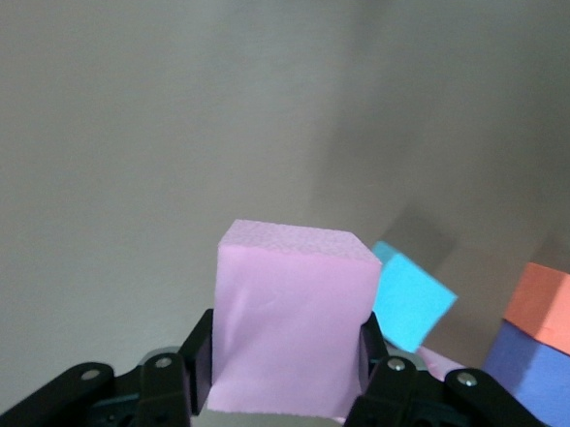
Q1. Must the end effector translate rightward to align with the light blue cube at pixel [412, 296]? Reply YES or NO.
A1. YES

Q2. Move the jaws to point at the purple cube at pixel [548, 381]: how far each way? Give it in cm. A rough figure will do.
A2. 20 cm to the right; 10 cm down

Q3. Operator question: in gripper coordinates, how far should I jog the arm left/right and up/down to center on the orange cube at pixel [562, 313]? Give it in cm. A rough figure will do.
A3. 21 cm to the right; 4 cm down

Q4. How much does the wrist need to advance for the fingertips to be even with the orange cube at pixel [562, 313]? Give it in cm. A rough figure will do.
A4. around 13 cm

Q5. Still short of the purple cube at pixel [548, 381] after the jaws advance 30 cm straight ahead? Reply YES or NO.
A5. NO

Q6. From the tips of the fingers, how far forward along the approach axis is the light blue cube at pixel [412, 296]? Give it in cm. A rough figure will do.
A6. around 12 cm

